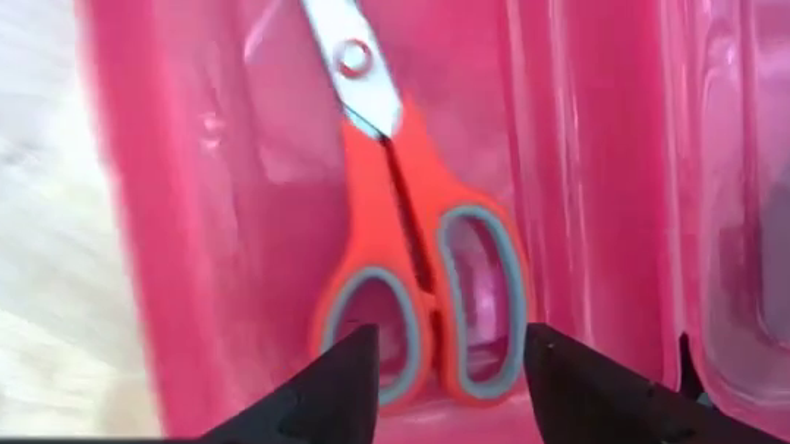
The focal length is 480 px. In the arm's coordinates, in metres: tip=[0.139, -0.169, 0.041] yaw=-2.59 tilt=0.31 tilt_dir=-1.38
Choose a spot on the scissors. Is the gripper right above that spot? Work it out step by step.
Scissors: at (408, 198)
Spot straight below the gripper: (424, 306)
Offset right in the picture ≈ -0.005 m
Offset up in the picture ≈ 0.035 m
Picture right, in the arm's axes = (cos(yaw), sin(yaw)) = (cos(-2.59), sin(-2.59)) = (-0.852, -0.524)
Picture up, in the arm's axes = (-sin(yaw), cos(yaw)) = (0.524, -0.852)
Move = offset right · picture right + offset up · picture up = -0.005 · (-0.852, -0.524) + 0.035 · (0.524, -0.852) = (0.023, -0.027) m
Target = tip + move = (0.139, -0.169) + (0.023, -0.027) = (0.162, -0.196) m
Length of the move = √(0.023² + (-0.027)²) = 0.035 m
Lined up (within 0.02 m)? 0.035 ≥ 0.02, so no
